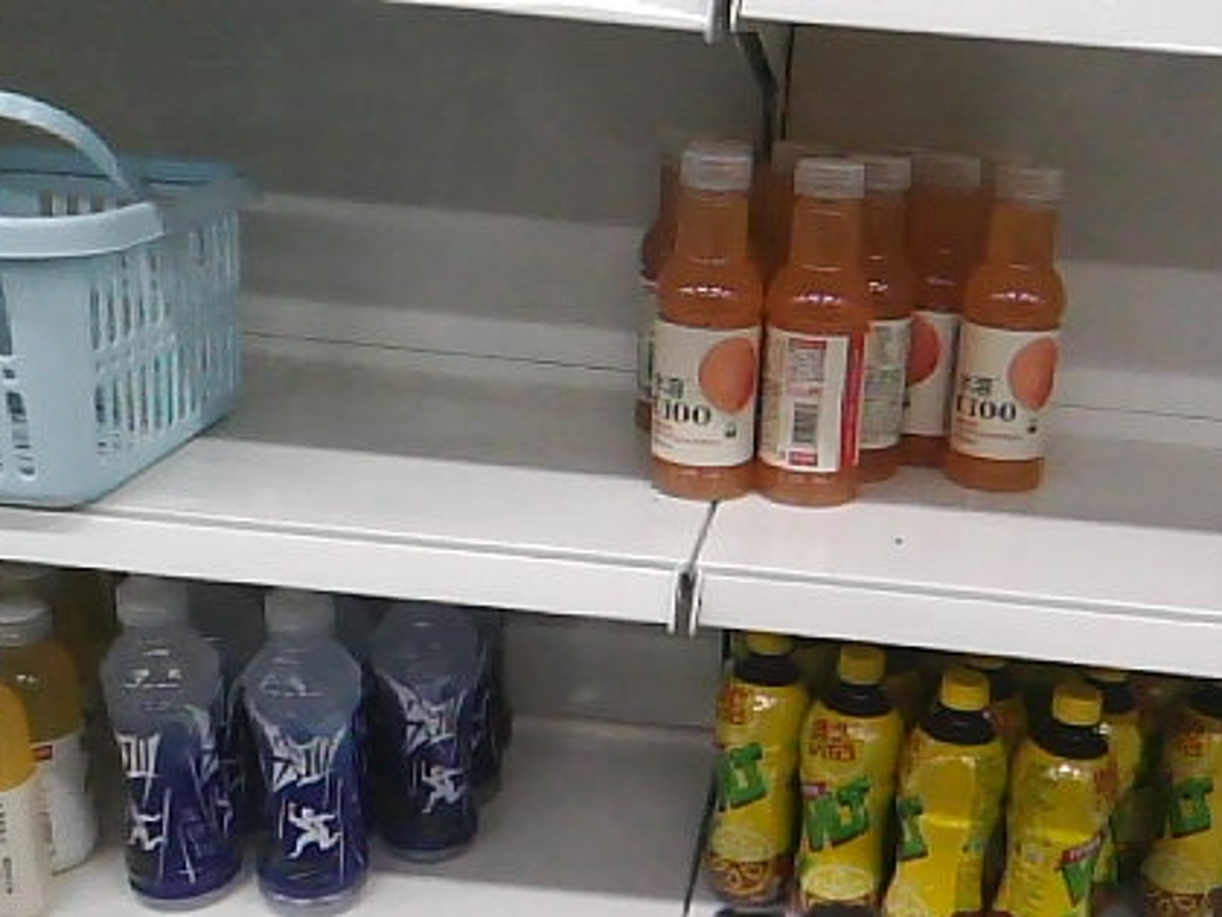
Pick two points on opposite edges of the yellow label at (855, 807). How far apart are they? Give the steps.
Physical size ≈ 5.9 cm
Edges: (800, 801), (889, 812)
Apparent size = √((889 - 800)² + (812 - 801)²) = 90 px
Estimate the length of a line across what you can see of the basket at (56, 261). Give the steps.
Physical size ≈ 20.0 cm
Edges: (56, 109), (56, 505)
Apparent size = 505 - 109 = 396 px
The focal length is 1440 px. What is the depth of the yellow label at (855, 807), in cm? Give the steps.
Depth = focal length · physical size / apparent size = 1440 · 5.9 / 90 = 94.4 cm
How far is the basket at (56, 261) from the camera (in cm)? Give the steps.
Depth = focal length · physical size / apparent size = 1440 · 20.0 / 396 = 72.7 cm
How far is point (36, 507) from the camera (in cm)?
78.1
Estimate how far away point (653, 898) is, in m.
1.016
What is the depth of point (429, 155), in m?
1.037
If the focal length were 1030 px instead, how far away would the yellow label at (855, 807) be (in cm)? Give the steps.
Depth = focal length · physical size / apparent size = 1030 · 5.9 / 90 = 67.5 cm
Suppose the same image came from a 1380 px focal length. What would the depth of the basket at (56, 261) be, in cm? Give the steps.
Depth = focal length · physical size / apparent size = 1380 · 20.0 / 396 = 69.7 cm
